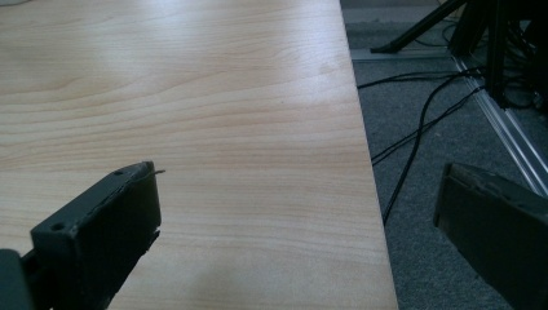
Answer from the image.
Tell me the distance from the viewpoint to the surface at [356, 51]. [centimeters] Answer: Estimated at 128.5 centimeters.
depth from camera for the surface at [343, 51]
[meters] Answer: Depth: 0.198 meters.
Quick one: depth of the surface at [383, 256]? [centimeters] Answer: About 10.7 centimeters from the camera.
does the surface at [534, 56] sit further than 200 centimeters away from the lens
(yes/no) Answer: no
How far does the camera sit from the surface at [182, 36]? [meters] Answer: The camera is 0.231 meters from the surface at [182, 36].
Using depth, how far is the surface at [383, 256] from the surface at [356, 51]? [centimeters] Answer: It comes to 133.2 centimeters.
